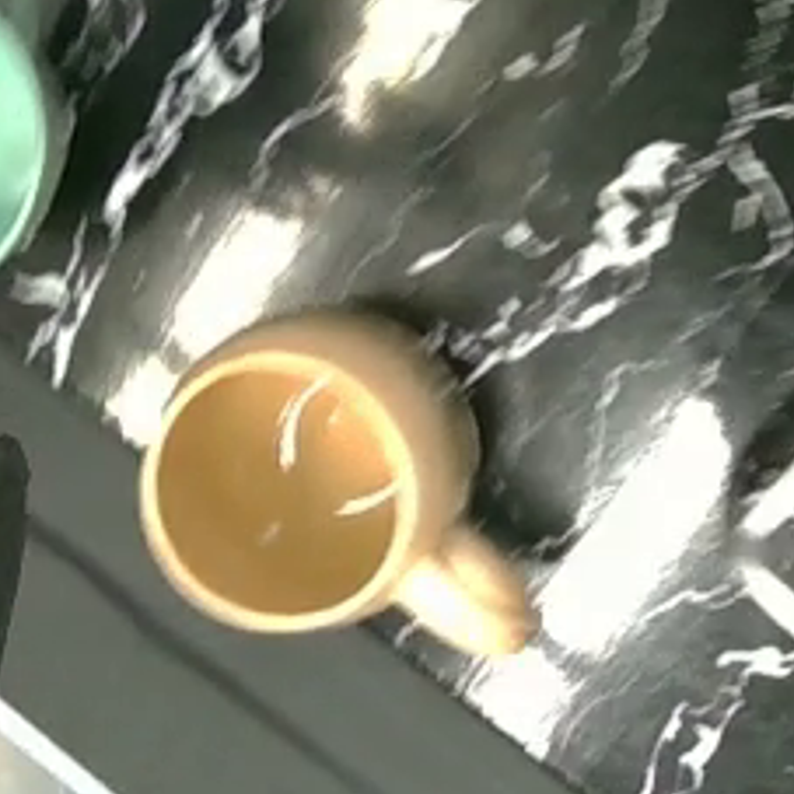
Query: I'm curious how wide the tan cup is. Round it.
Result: 10cm
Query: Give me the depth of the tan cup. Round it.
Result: 48cm
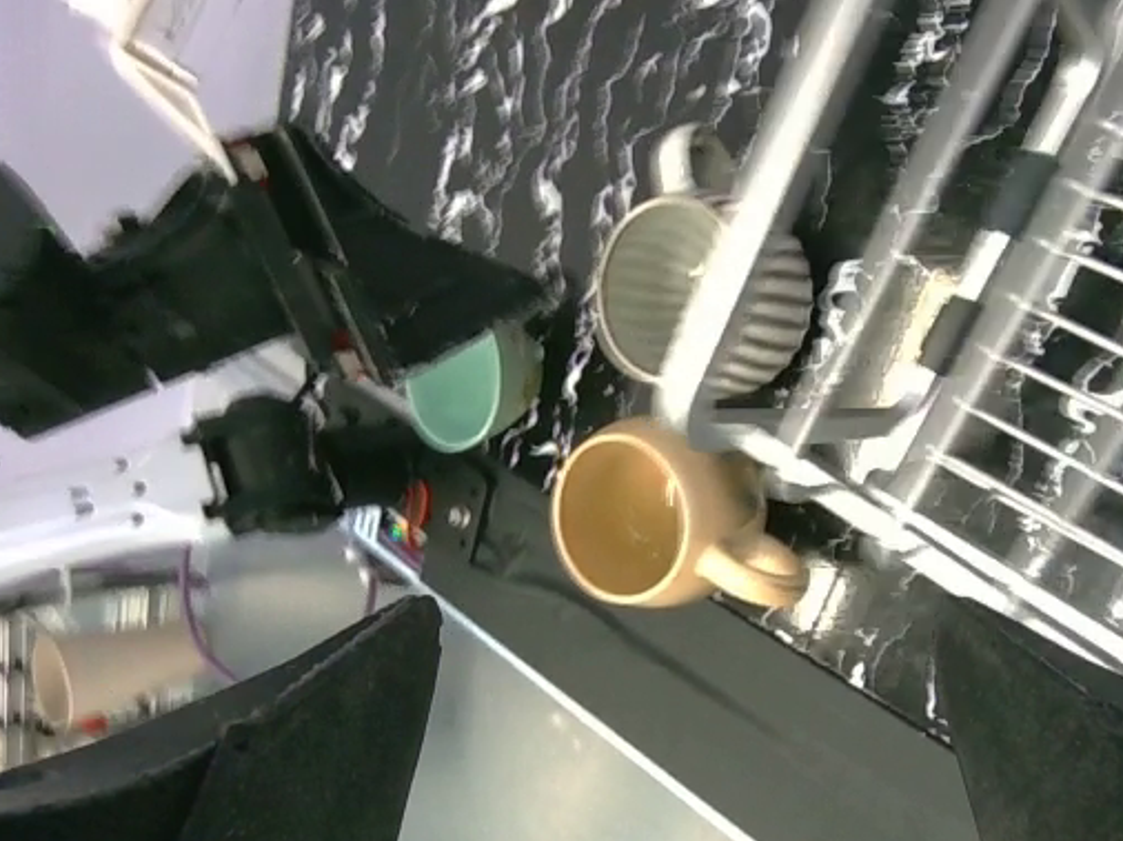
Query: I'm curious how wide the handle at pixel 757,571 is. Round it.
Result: 5cm
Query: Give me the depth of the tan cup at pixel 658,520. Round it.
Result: 48cm
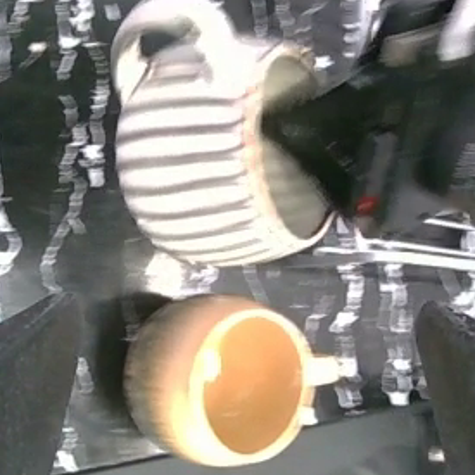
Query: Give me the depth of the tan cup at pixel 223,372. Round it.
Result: 43cm
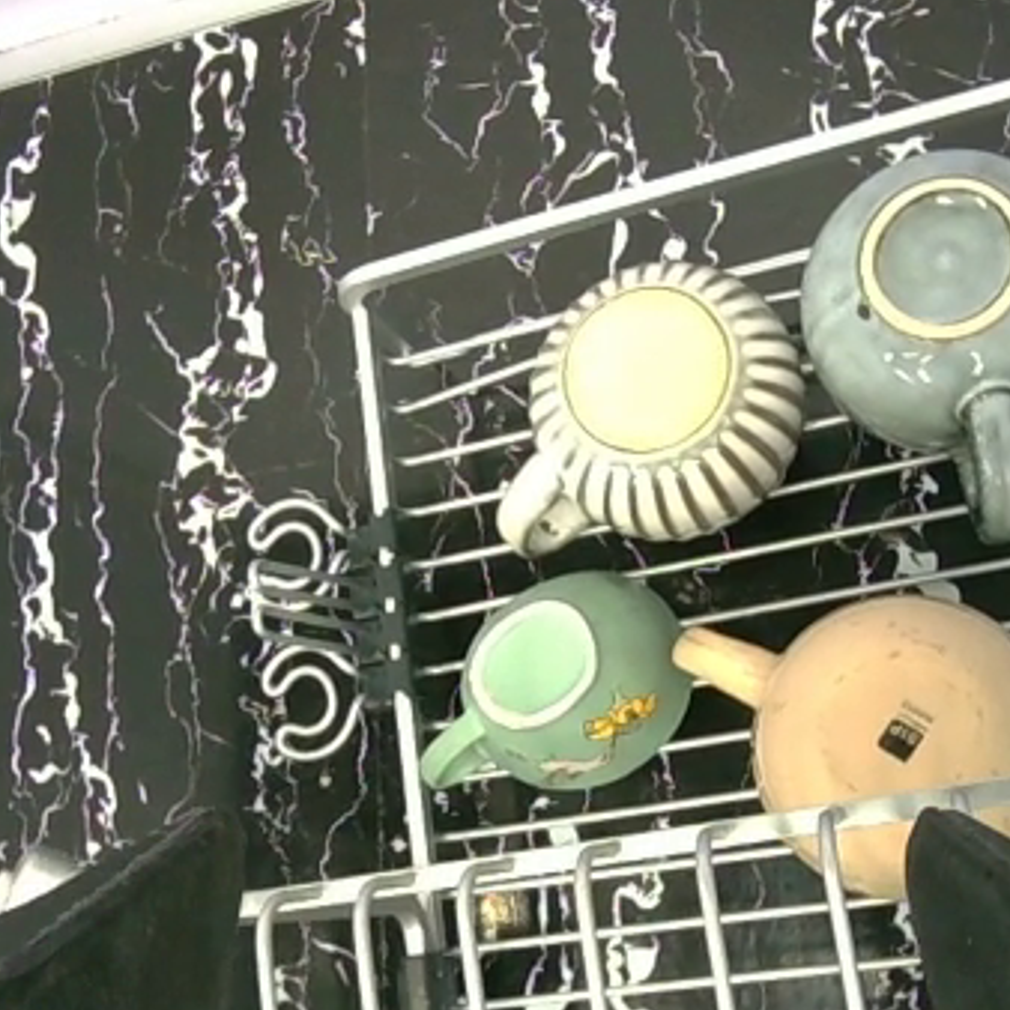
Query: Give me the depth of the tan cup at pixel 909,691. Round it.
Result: 36cm
